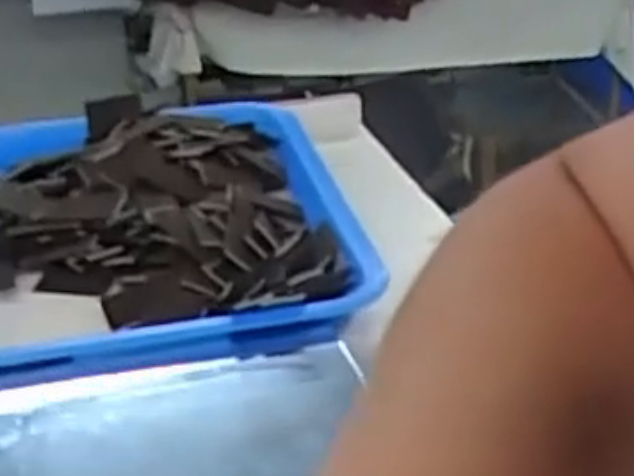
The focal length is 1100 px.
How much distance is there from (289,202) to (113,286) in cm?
12.3

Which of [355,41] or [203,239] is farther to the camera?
[355,41]

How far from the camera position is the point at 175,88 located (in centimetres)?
268.7

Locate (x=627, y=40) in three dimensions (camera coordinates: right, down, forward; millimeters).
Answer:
(696, -443, 2414)

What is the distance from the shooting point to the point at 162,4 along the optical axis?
2.235m

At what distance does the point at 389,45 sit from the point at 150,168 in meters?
1.760

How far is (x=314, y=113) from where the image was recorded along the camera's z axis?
78.2cm

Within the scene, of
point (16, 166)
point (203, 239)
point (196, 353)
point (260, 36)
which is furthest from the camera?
point (260, 36)

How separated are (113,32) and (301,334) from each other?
221.4 centimetres

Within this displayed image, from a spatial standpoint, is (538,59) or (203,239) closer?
(203,239)

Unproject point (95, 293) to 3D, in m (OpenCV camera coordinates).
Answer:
(-0.117, 0.029, 0.592)

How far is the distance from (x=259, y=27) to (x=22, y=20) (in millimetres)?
595

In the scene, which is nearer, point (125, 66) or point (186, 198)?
point (186, 198)

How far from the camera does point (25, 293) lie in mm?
594

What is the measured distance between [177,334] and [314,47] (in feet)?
6.210

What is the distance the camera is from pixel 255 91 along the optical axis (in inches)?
108.39

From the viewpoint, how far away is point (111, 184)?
634 mm

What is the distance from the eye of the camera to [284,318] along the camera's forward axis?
0.525 metres

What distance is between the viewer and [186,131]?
0.695m

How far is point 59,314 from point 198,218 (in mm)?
91

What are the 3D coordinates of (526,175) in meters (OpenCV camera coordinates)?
(0.079, -0.024, 0.412)

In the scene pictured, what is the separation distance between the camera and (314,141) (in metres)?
0.761

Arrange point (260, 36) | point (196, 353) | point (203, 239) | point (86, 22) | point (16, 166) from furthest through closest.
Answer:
1. point (86, 22)
2. point (260, 36)
3. point (16, 166)
4. point (203, 239)
5. point (196, 353)
